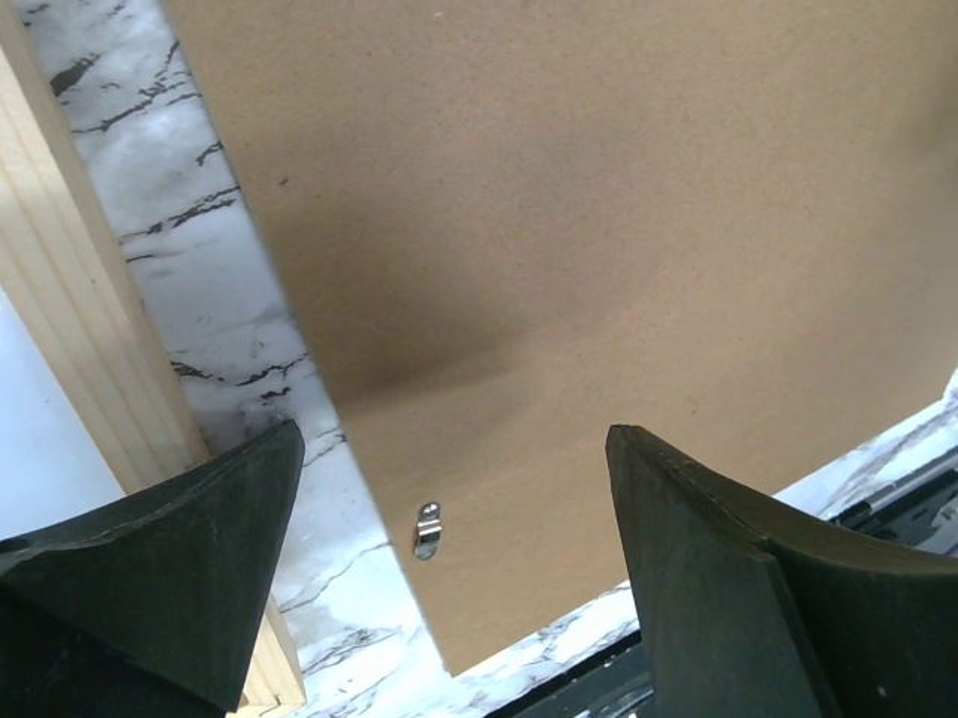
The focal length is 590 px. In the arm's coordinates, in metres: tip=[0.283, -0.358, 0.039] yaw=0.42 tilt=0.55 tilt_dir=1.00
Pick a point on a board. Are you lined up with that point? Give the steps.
Board: at (554, 223)
Where the gripper would land: (428, 399)
Gap right in the image ≈ 0.037 m
Gap up in the image ≈ 0.046 m
Image right, in the arm's axes = (cos(yaw), sin(yaw)) = (cos(0.42), sin(0.42)) = (0.913, 0.408)
Image up, in the arm's axes = (-sin(yaw), cos(yaw)) = (-0.408, 0.913)
Move = gap right * image right + gap up * image up = 0.037 * (0.913, 0.408) + 0.046 * (-0.408, 0.913) = (0.015, 0.057) m
Goal = tip + move = (0.283, -0.358) + (0.015, 0.057) = (0.298, -0.301) m
Length of the move = sqrt(0.015^2 + 0.057^2) = 0.059 m
Lined up (within 0.02 m)? 0.059 >= 0.02, so no
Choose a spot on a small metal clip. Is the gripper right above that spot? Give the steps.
Small metal clip: at (427, 527)
Where the gripper would land: (428, 399)
Gap right in the image ≈ -0.003 m
Gap up in the image ≈ -0.052 m
Image right, in the arm's axes = (cos(yaw), sin(yaw)) = (cos(0.42), sin(0.42)) = (0.913, 0.408)
Image up, in the arm's axes = (-sin(yaw), cos(yaw)) = (-0.408, 0.913)
Move = gap right * image right + gap up * image up = -0.003 * (0.913, 0.408) + (-0.052) * (-0.408, 0.913) = (0.018, -0.049) m
Goal = tip + move = (0.283, -0.358) + (0.018, -0.049) = (0.301, -0.407) m
Length of the move = sqrt(0.018^2 + (-0.049)^2) = 0.052 m
Lined up (within 0.02 m)? 0.052 >= 0.02, so no
